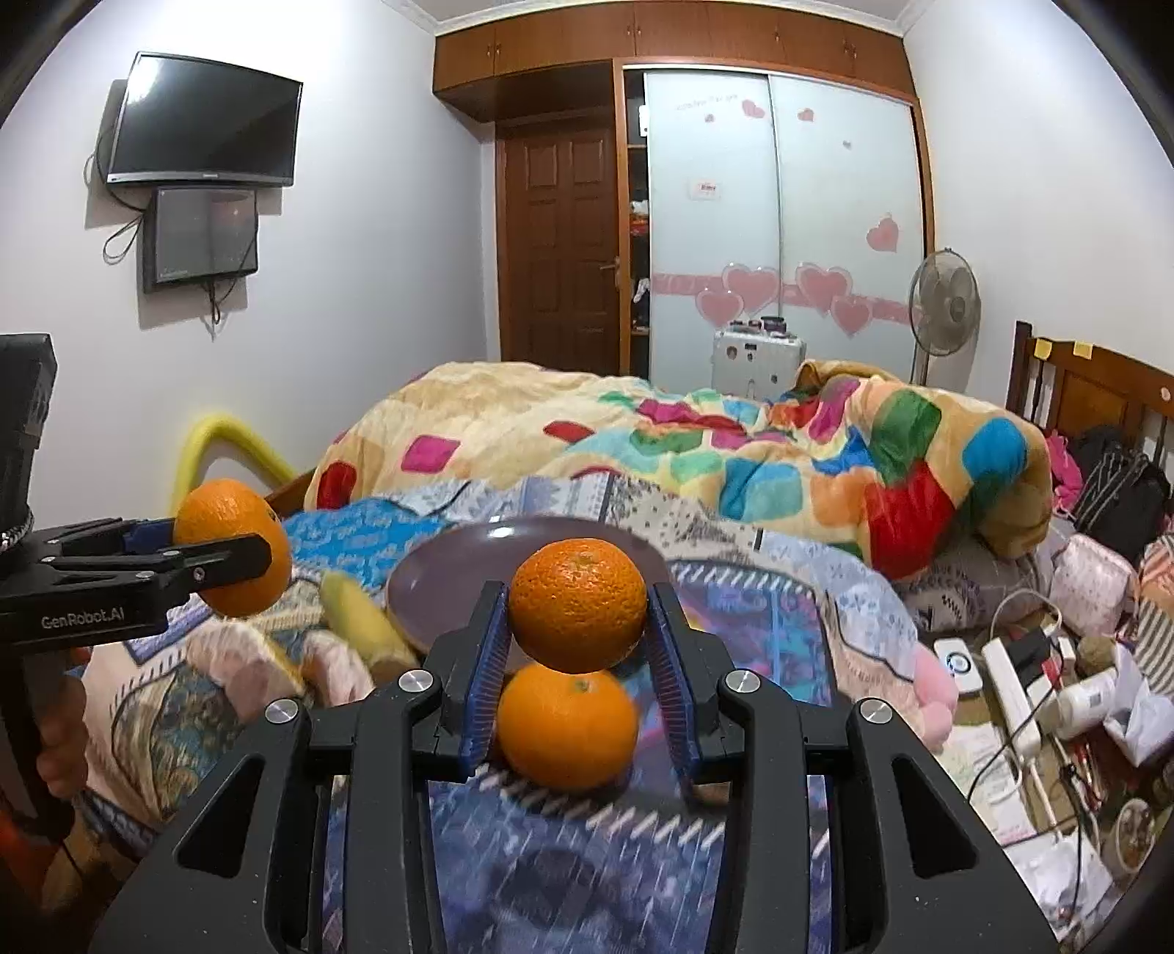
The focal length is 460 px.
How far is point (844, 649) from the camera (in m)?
0.41
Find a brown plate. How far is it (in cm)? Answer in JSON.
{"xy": [434, 588], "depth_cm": 31.2}
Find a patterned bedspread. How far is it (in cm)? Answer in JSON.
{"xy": [870, 465], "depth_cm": 58.5}
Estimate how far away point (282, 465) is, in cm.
133.4
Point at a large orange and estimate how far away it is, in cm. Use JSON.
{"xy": [577, 597], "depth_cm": 10.7}
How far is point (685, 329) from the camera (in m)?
2.01
